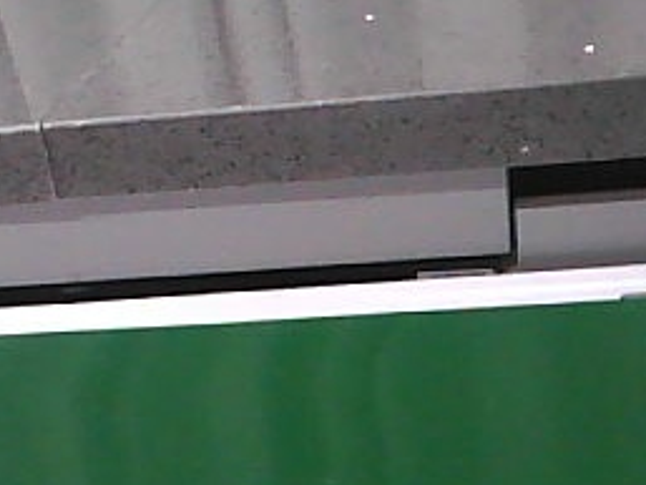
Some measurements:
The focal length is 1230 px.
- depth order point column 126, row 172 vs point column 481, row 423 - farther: point column 126, row 172
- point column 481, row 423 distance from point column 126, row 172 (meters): 0.29
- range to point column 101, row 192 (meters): 0.61
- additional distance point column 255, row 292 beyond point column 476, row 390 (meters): 0.26
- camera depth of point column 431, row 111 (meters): 0.58
